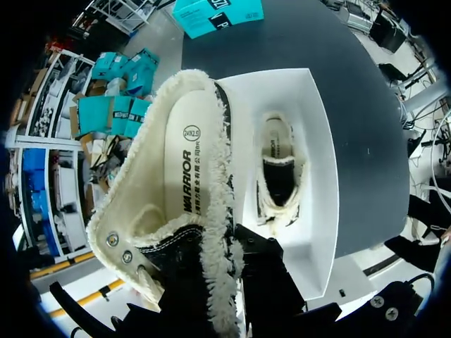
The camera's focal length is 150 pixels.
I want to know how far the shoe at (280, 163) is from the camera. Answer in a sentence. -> The camera is 9.0 inches from the shoe at (280, 163).
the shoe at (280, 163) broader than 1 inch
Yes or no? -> Yes.
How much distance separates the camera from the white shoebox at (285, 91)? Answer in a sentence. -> I'd say 9.3 inches.
